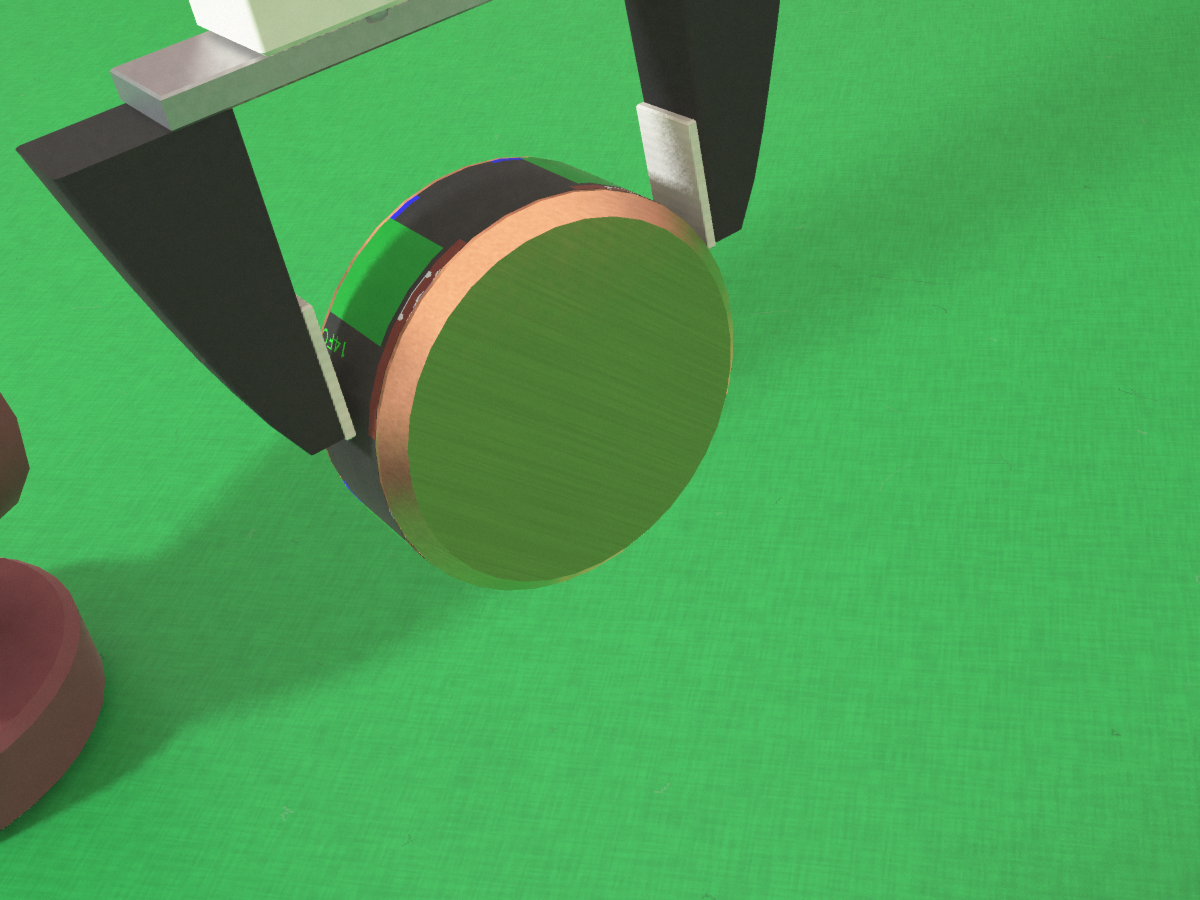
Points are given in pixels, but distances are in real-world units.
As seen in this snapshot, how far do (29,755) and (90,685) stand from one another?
0.127ft

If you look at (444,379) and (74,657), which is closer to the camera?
(444,379)

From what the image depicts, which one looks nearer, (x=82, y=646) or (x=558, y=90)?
(x=82, y=646)

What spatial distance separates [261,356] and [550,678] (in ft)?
0.939

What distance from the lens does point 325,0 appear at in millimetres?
237

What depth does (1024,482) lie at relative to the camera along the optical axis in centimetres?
57.6

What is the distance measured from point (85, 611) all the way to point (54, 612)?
0.178 feet

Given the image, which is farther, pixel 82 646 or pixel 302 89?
pixel 302 89

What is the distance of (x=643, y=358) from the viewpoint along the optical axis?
30.1 cm

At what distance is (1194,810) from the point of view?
44.6cm

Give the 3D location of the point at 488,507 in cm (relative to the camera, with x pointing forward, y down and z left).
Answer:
(29.2, 1.1, 2.2)

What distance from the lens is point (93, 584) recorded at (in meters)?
0.603

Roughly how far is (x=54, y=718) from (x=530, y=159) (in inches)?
12.10

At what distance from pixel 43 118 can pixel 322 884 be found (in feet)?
2.358

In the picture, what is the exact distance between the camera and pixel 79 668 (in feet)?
1.721

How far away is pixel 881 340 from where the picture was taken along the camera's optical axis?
66.6 centimetres

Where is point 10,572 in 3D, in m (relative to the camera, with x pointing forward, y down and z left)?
(0.559, 0.046, 0.220)

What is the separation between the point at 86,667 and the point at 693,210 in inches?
12.80

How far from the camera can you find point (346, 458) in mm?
292

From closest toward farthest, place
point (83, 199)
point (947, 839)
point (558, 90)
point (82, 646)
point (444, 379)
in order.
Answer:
point (83, 199), point (444, 379), point (947, 839), point (82, 646), point (558, 90)

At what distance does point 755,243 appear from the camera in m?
0.750

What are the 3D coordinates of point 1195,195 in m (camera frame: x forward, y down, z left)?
(0.730, -0.124, -0.291)

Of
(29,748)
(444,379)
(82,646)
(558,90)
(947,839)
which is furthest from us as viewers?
(558,90)
